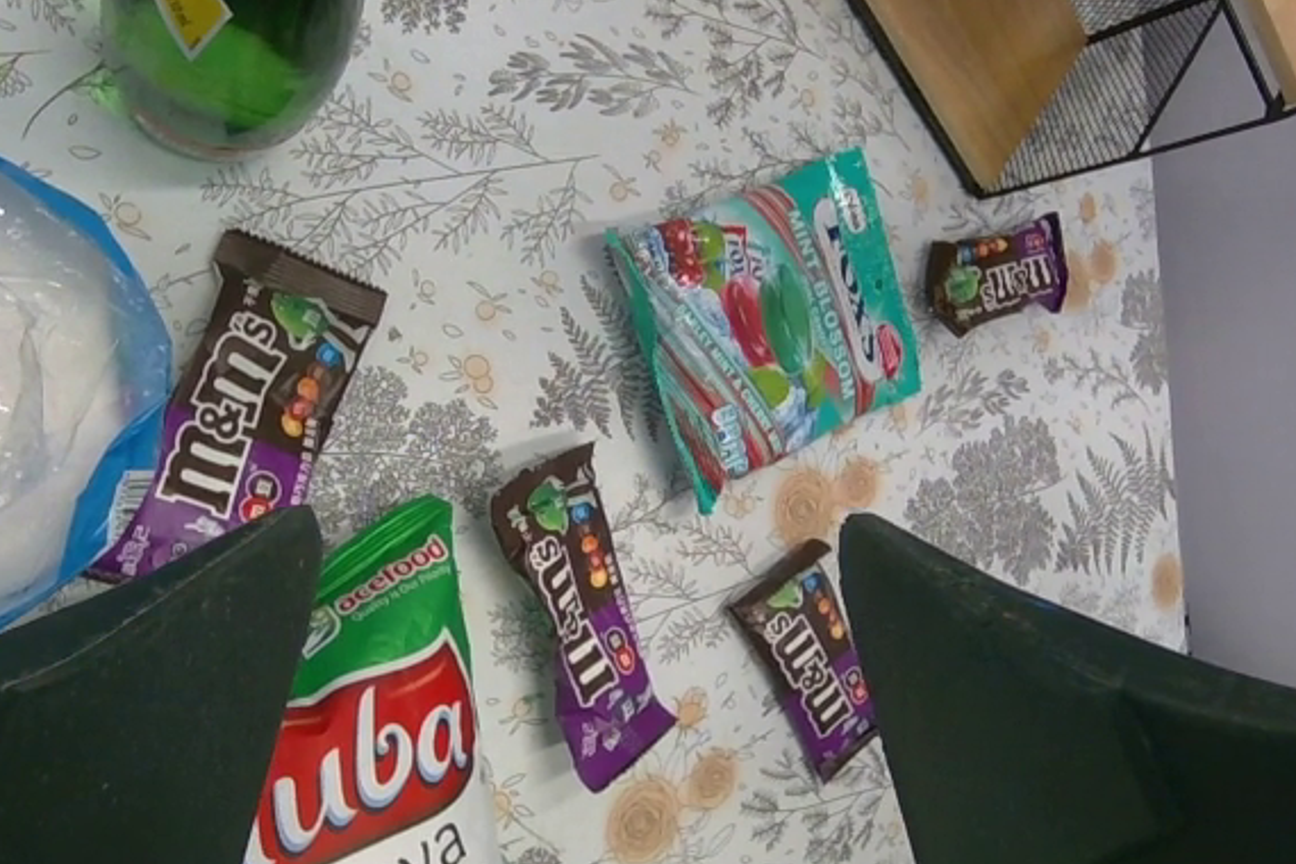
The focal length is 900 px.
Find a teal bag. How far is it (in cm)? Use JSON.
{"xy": [767, 314], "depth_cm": 41.7}
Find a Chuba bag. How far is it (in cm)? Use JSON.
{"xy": [385, 783], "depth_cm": 27.2}
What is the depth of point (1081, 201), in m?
0.594
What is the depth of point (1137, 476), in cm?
62.7
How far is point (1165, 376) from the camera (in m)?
0.647
